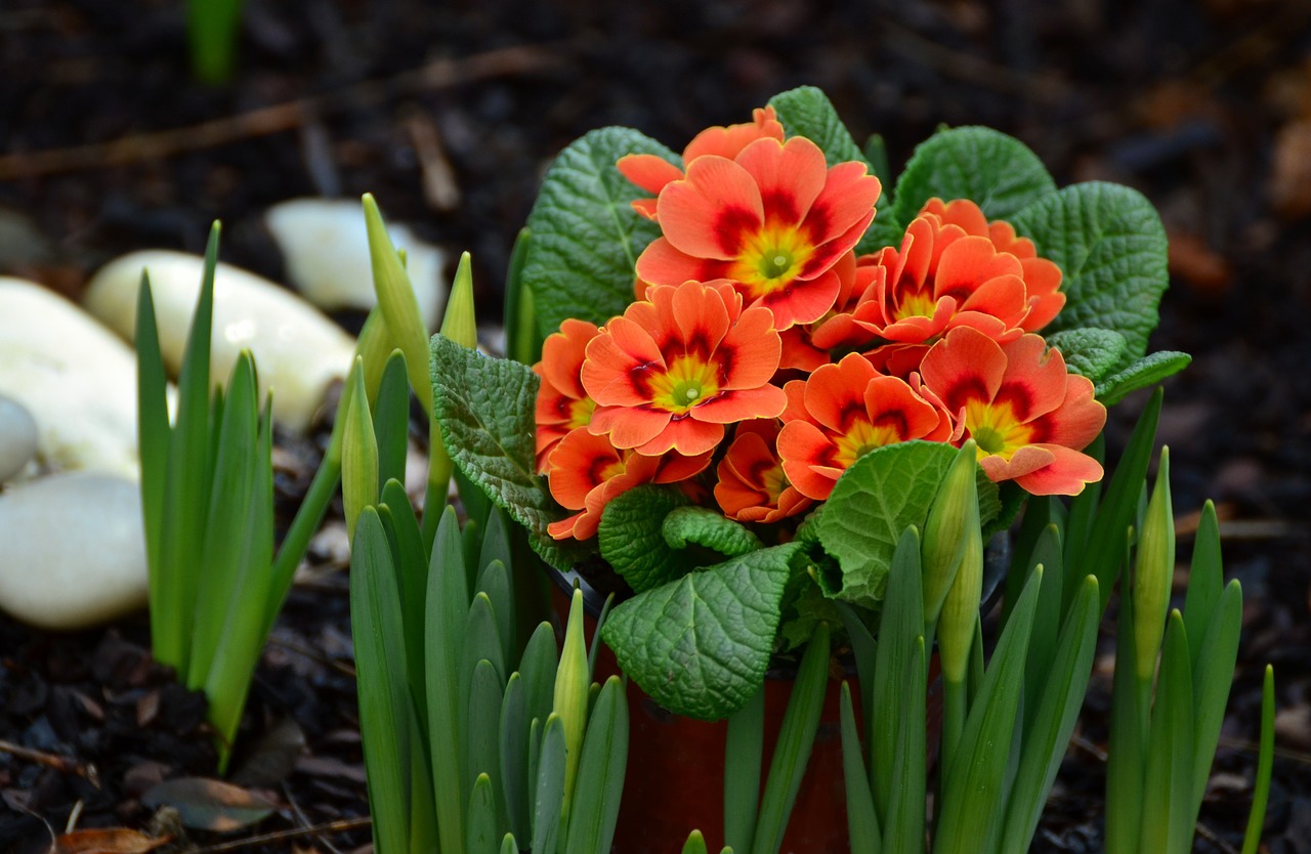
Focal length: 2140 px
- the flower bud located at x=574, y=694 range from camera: 37.6 centimeters
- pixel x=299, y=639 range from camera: 53.9 centimeters
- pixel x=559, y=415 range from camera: 41.8 centimeters
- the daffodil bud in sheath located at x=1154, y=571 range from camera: 39.0 centimeters
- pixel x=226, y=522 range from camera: 44.8 centimeters
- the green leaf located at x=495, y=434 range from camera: 40.7 centimeters
